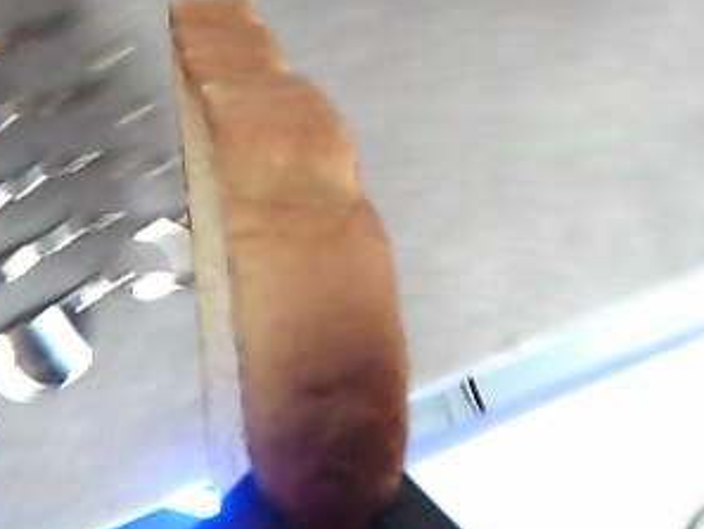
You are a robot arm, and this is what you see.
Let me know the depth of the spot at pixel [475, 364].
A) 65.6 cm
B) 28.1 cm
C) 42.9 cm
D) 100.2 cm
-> C
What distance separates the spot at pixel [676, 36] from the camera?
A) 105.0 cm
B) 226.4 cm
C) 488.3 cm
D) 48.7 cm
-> D
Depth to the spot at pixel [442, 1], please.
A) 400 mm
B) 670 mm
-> A
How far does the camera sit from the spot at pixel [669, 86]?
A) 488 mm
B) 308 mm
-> A
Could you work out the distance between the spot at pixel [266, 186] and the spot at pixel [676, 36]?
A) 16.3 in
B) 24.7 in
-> A
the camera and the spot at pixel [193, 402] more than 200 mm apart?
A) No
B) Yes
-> B
